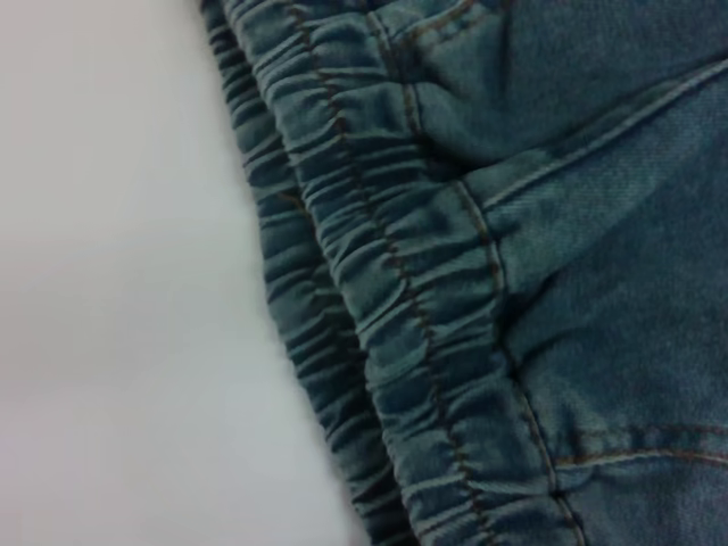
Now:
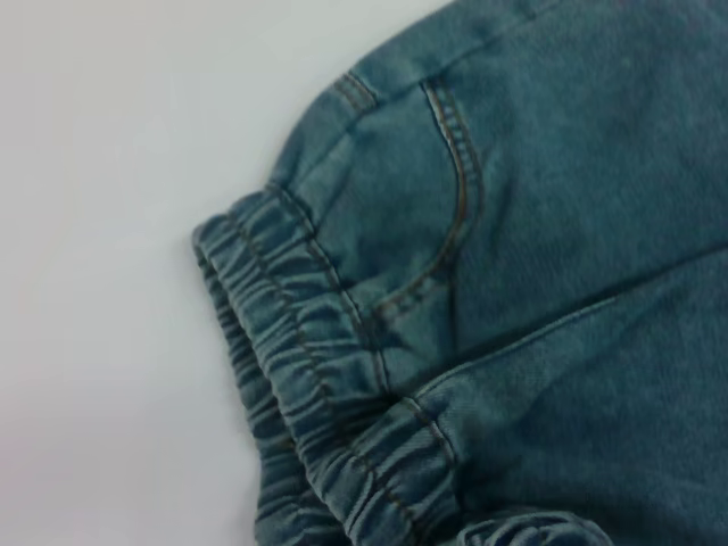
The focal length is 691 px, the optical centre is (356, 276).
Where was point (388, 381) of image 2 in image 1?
[421, 118]
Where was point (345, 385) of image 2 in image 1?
[367, 119]
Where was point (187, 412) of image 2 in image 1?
[170, 152]
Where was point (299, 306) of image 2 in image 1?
[314, 25]
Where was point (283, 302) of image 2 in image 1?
[294, 18]
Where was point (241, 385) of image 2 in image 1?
[237, 125]
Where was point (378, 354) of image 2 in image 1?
[409, 87]
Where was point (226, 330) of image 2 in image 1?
[220, 57]
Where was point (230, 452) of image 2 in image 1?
[222, 201]
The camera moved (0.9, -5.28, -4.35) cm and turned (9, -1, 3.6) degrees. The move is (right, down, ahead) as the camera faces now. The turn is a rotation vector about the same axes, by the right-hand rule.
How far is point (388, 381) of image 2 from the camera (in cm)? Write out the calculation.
Same point in image 1: (421, 118)
Lens distortion: small
Without the rotation = (421, 118) rotated by (-9, 1, -3.6) degrees = (425, 225)
Disparity in y = 225 − 381 = -156 px
Pixels from centre = 225 − 276 = -51 px
Depth = (focal length × move down − pixels from centre × move ahead) / disparity = (691 × (-5.28) − (-51) × (-4.35)) / (-156) = (-3648.48 − 221.85) / (-156) = -3870.33 / (-156) = 24.8 cm
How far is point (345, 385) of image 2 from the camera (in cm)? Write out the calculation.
Same point in image 1: (367, 119)
Lens distortion: small
Without the rotation = (367, 119) rotated by (-9, 1, -3.6) degrees = (372, 229)
Disparity in y = 229 − 385 = -156 px
Pixels from centre = 229 − 276 = -47 px
Depth = (focal length × move down − pixels from centre × move ahead) / disparity = (691 × (-5.28) − (-47) × (-4.35)) / (-156) = (-3648.48 − 204.45) / (-156) = -3852.93 / (-156) = 24.7 cm
